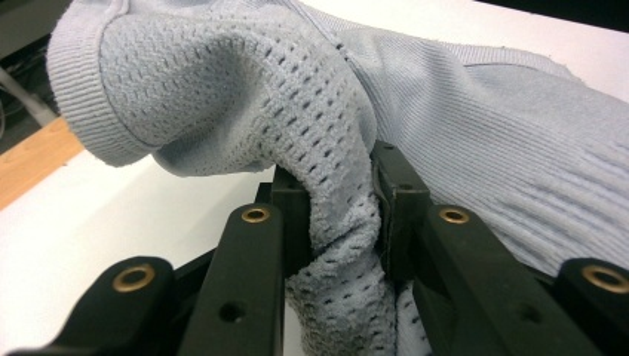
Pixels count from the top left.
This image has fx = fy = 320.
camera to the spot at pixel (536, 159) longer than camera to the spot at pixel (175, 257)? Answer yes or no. no
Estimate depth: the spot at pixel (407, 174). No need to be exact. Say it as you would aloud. nine centimetres
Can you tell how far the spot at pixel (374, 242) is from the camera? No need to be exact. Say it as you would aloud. nine centimetres
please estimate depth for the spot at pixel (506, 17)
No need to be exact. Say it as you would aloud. thirty-five centimetres
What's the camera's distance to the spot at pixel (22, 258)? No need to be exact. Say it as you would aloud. twenty-three centimetres
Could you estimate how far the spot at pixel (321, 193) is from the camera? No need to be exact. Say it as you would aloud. eight centimetres
